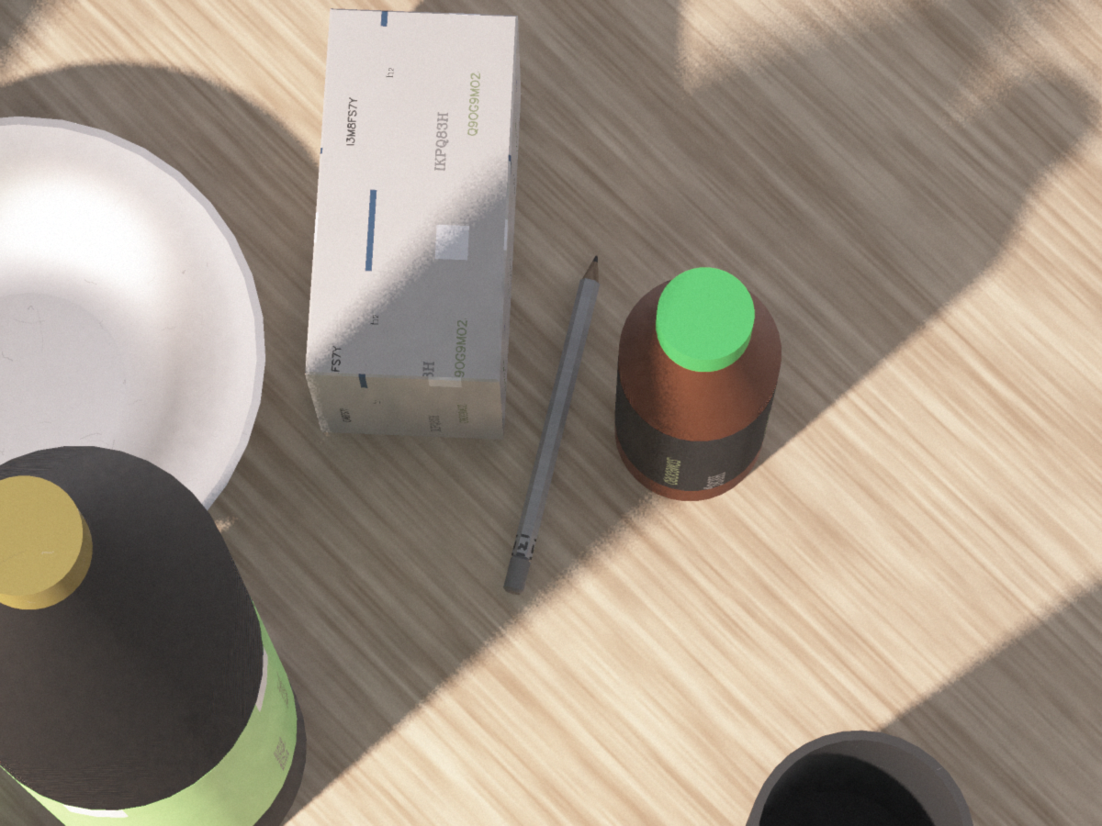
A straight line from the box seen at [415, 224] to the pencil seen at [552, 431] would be 3.8 in long.
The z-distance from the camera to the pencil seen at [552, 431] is 41.9 in.
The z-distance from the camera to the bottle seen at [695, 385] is 37.8 in.
